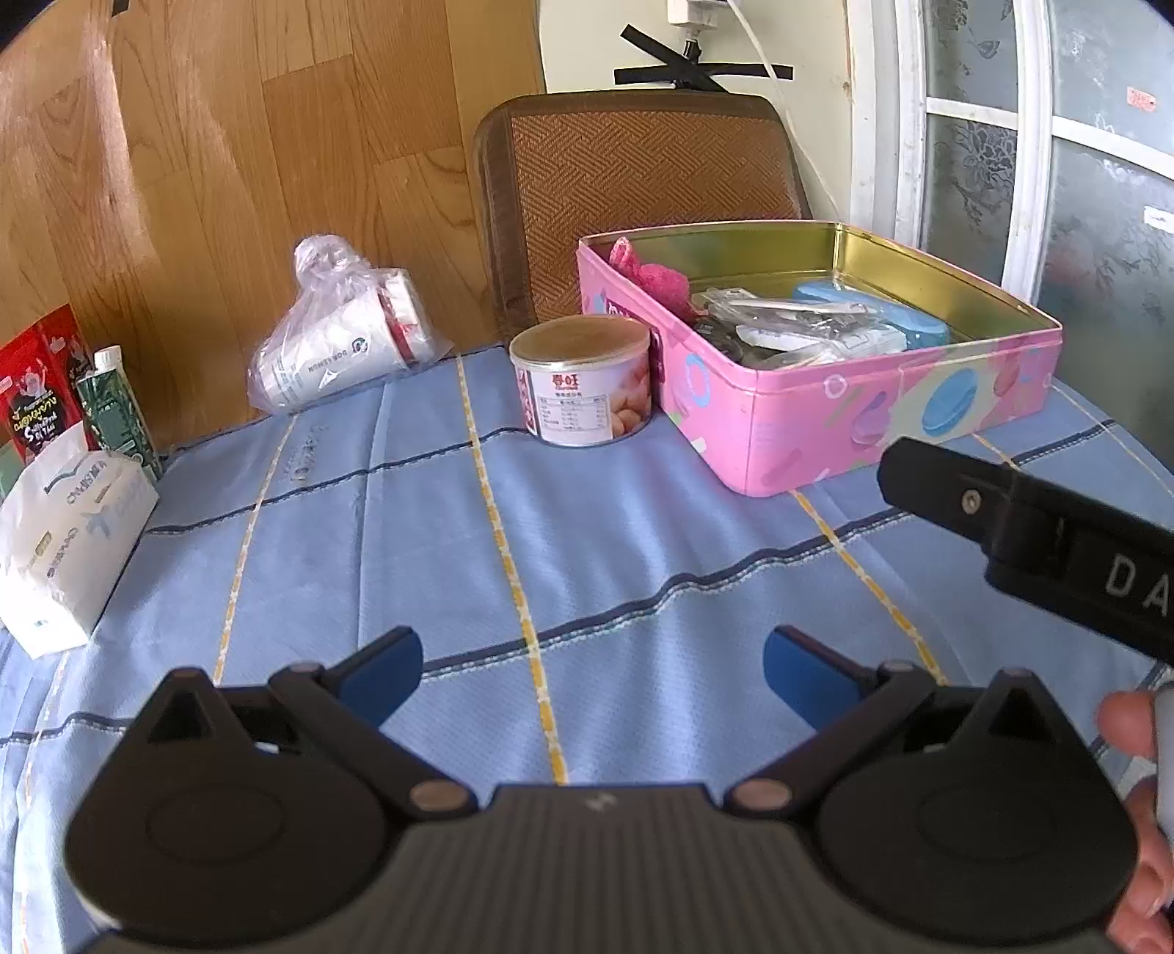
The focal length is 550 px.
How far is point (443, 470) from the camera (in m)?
0.316
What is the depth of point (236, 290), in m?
0.414
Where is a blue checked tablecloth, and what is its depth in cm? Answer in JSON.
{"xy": [441, 529], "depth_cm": 27.4}
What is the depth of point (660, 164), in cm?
46.2
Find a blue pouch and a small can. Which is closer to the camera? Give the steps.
Blue pouch: at (881, 312), depth ≈ 35.8 cm
Small can: at (584, 382), depth ≈ 29.4 cm
Comparison: 29.4 < 35.8
Closer to the camera: small can
